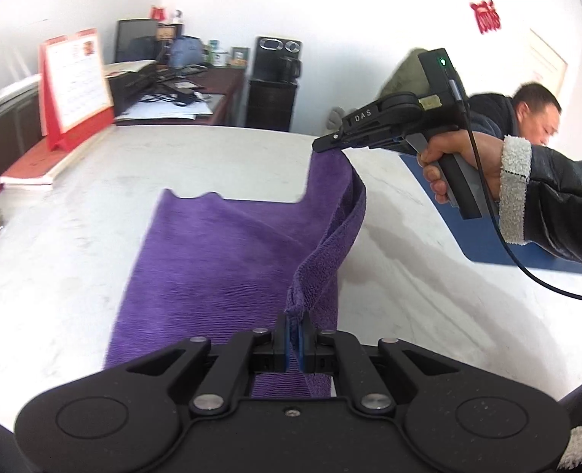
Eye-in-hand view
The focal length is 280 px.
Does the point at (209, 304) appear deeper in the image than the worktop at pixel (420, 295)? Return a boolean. false
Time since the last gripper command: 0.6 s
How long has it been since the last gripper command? 0.6 s
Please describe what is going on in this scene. A purple cloth lies on a pale table, with one corner held up by a hand-held gripper and another gripper pinching it in the foreground. A red-framed desk calendar stands on the left, and a dark desk with papers and other items is behind the table. A person is at the right in the background.
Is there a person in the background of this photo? Yes, a person with short dark hair is visible at the right.
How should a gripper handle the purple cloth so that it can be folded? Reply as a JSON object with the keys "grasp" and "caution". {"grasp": "Pinch a corner or edge of the cloth, lift it gently and bring it across to the opposite side", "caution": "Move slowly so the fabric doesn't slip or bunch up"}
